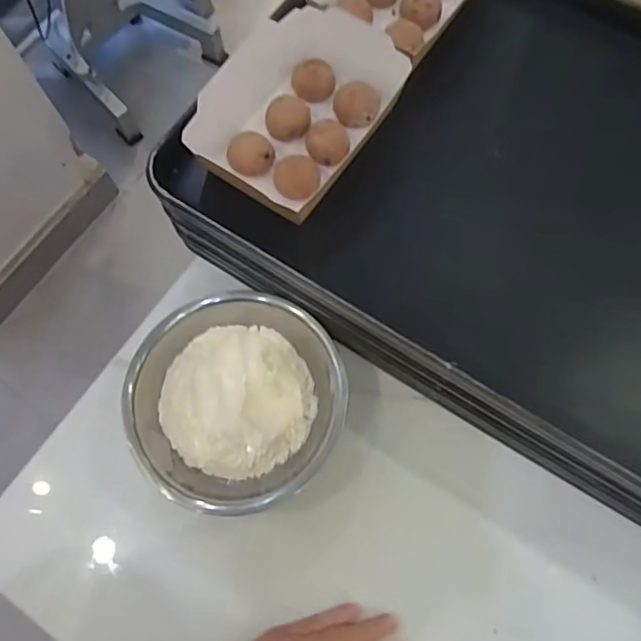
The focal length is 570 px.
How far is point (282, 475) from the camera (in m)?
0.460
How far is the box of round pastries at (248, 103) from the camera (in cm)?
50.1
